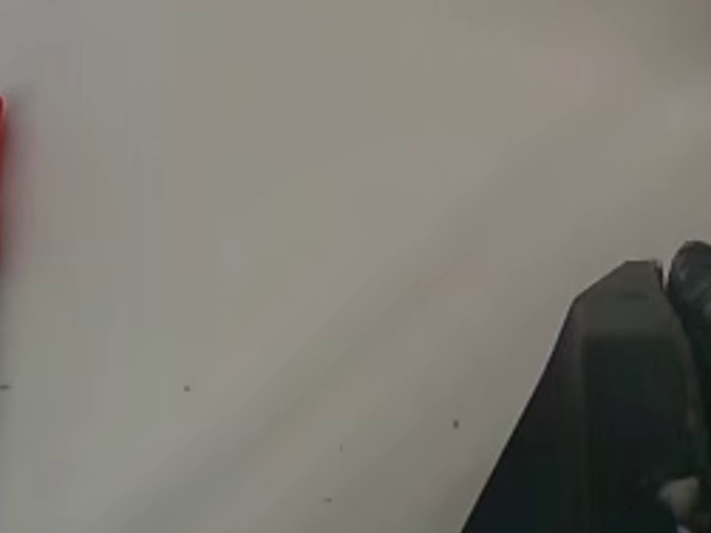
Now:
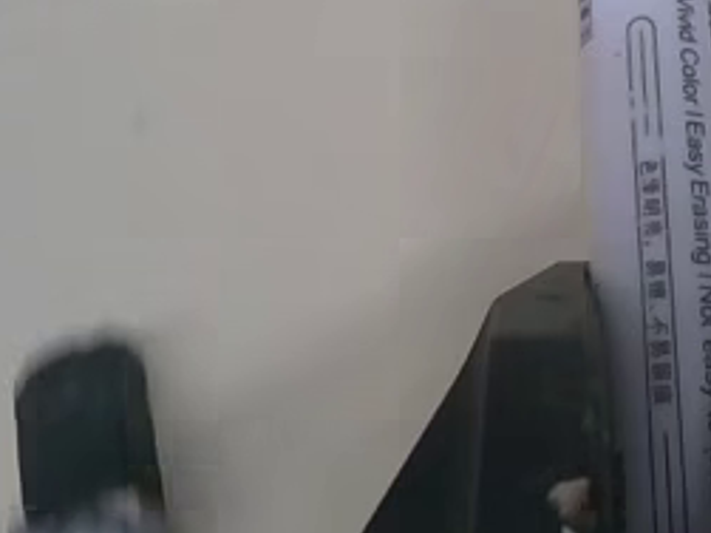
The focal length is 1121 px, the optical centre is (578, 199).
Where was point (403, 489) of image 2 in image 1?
on the gripper
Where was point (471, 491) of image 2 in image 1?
on the gripper
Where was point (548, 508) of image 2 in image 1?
on the gripper
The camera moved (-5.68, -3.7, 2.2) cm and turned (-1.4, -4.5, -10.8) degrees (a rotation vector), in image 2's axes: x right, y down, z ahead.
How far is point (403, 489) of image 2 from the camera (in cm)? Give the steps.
In image 1: it moves with the camera, so can't triangulate
Estimated depth ~ 7.0 cm
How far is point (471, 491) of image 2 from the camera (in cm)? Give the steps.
In image 1: it moves with the camera, so can't triangulate
Estimated depth ~ 6.7 cm
